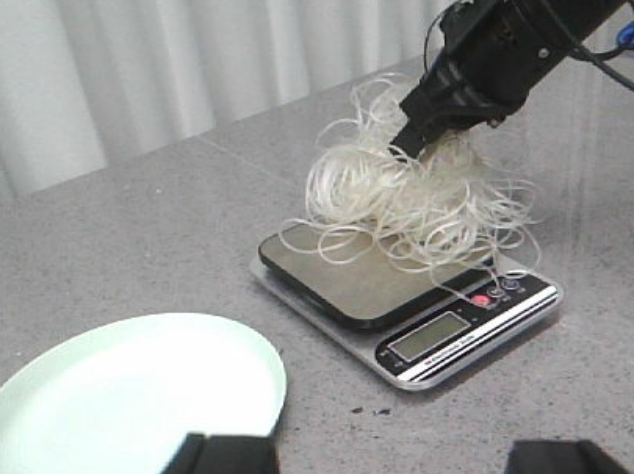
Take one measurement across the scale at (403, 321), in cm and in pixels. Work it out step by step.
Real size: about 18.0 cm
Edge pixels: (271, 292), (517, 334)
Apparent size = sqrt((517 - 271)^2 + (334 - 292)^2) = 250 px
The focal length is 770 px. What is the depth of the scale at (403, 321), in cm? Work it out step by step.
Distance from the camera = focal length * real size / apparent size = 770 * 18.0 / 250 = 55.4 cm
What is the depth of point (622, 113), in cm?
81.9
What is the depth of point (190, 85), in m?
0.838
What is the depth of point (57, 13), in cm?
72.1
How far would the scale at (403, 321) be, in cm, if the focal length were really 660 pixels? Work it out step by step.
Distance from the camera = focal length * real size / apparent size = 660 * 18.0 / 250 = 47.5 cm
